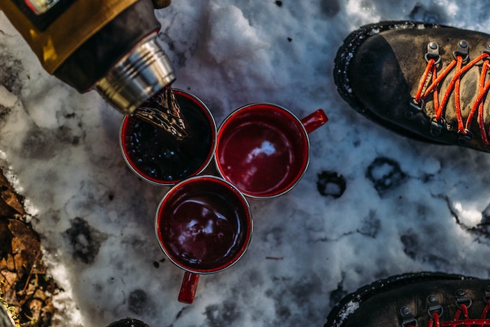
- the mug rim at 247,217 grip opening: 8.4 cm
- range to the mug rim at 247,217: 56.4 cm
